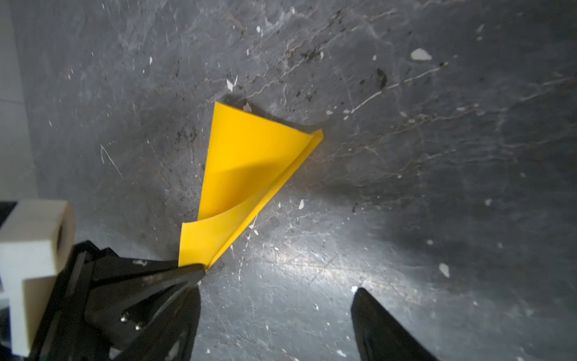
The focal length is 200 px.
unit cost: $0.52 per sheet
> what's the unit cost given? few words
$0.52 per sheet
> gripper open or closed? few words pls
Open, fingers apart
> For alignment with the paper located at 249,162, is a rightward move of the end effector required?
no
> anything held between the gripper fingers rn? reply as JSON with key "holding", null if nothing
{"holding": null}
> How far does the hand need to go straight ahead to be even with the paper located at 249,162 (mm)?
Estimated 87 mm.
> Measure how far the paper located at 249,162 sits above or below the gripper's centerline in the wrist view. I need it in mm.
That's 28 mm up, gripper frame.
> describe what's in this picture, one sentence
A folded or curled yellow sheet that looks like paper lies on a dark grey speckled, veined surface, with black gripper fingers and a white part visible at the lower left and bottom edge.
